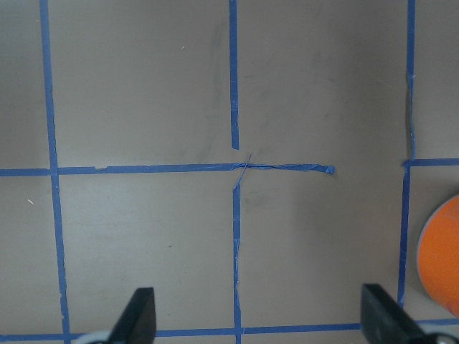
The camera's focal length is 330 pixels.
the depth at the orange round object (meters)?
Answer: 0.417
